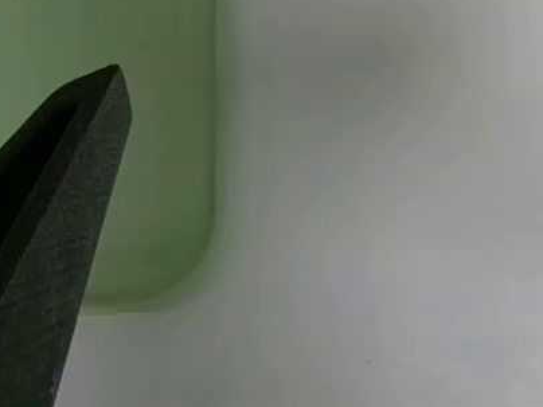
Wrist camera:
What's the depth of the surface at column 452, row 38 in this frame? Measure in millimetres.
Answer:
About 296 millimetres from the camera.
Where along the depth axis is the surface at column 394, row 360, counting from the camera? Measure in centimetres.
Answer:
Somewhere near 30 centimetres.
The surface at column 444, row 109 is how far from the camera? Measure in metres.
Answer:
Depth: 0.30 metres.
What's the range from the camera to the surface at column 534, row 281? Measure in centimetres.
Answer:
The depth is 29 centimetres.
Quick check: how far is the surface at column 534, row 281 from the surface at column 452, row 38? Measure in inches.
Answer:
I get 3 inches.
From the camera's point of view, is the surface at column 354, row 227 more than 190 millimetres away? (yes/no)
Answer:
yes
